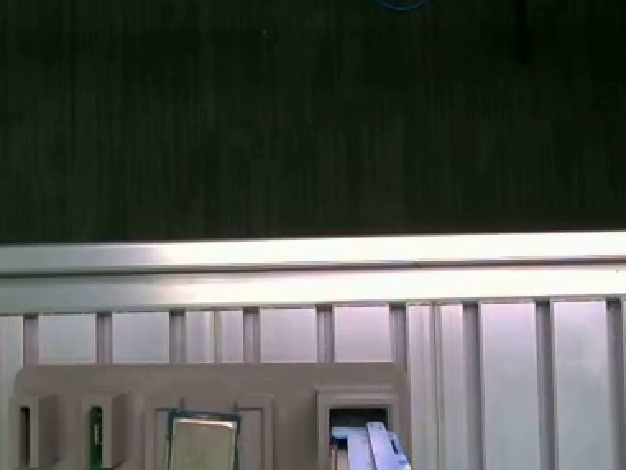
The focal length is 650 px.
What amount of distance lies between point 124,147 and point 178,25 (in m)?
0.243

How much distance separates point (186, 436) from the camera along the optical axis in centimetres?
32.6

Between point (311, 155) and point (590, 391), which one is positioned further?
point (311, 155)

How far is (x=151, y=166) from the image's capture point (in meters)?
1.194

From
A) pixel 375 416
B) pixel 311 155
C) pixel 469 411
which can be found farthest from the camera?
pixel 311 155

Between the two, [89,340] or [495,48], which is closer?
[89,340]

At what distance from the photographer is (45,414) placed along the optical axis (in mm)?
320

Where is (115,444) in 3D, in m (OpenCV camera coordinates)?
(-0.098, 0.104, 0.318)

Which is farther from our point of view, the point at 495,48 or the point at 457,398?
the point at 495,48

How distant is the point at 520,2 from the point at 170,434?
3.734 feet

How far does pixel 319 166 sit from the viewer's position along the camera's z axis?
46.86 inches

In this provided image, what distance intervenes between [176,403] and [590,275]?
23.3 cm

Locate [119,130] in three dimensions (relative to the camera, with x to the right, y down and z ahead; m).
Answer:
(-0.347, -0.185, 1.203)

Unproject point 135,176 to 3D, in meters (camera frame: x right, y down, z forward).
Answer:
(-0.317, -0.102, 1.192)

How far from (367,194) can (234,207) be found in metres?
0.240

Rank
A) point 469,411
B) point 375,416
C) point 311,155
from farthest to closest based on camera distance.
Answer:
point 311,155, point 469,411, point 375,416

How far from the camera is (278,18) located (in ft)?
4.023

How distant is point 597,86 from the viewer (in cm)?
121.2

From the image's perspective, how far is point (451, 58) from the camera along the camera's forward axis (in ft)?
3.991

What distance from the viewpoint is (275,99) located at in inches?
47.51

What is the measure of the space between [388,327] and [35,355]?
19.0 centimetres

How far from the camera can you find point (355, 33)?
48.12 inches

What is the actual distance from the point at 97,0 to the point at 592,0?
914 millimetres
